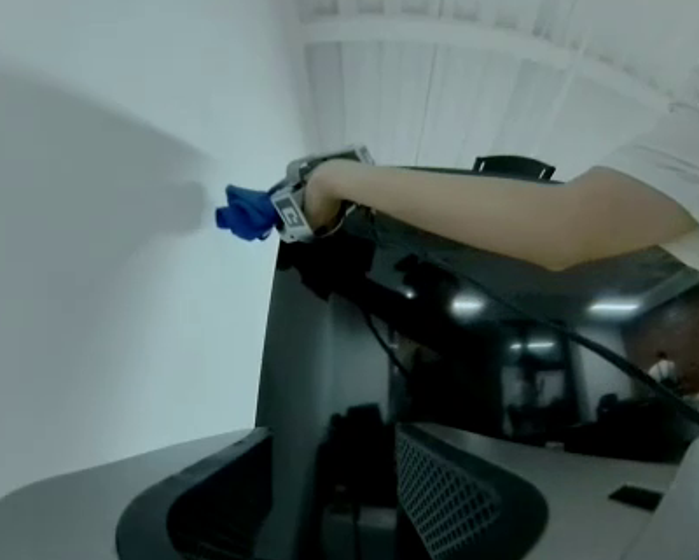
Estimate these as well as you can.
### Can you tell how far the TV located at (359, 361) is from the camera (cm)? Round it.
36 centimetres.

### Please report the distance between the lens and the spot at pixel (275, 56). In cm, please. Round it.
74 centimetres.

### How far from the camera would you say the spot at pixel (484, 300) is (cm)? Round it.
39 centimetres.

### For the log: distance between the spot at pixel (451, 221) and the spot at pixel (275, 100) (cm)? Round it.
83 centimetres.

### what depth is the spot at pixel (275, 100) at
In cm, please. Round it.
78 centimetres.

